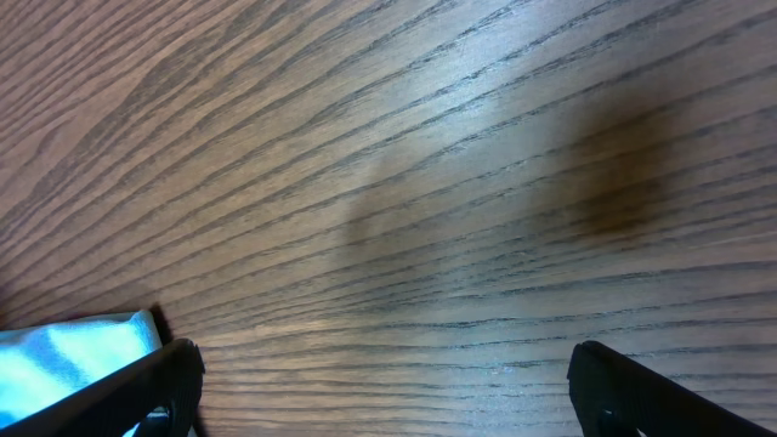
Q: From the tips of the fingers, how far is it to the cloth @ column 61, row 356?
Options: 21.5 cm | 13.2 cm
A: 21.5 cm
